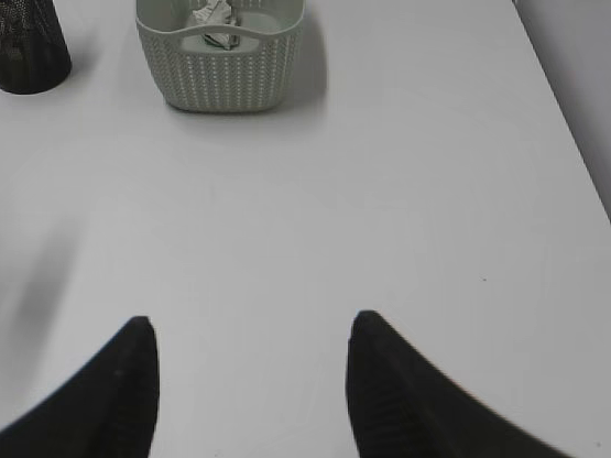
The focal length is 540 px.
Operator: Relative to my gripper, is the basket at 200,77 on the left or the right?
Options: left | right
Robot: left
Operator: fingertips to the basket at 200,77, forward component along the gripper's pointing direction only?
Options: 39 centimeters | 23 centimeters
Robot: 39 centimeters
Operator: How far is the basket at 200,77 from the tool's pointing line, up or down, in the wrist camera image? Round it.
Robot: Up 1 centimeter.
